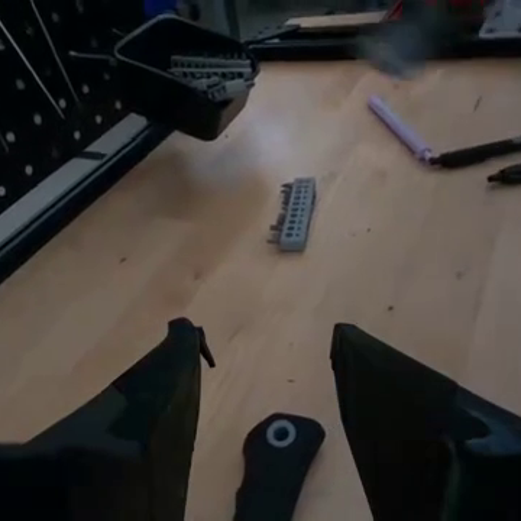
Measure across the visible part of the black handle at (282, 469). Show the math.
Physical span: about 3.0 cm
Opposite edges: (245, 464), (308, 474)
Apparent span = sqrt((308 - 245)^2 + (474 - 464)^2) = 64 px
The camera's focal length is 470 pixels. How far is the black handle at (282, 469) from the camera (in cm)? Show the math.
Depth = focal length * physical span / apparent span = 470 * 3.0 / 64 = 22.0 cm
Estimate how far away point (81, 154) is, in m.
0.458
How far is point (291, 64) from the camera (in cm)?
63.3
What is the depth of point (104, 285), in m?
0.363
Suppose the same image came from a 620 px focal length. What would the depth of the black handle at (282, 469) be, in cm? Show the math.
Depth = focal length * physical span / apparent span = 620 * 3.0 / 64 = 29.1 cm
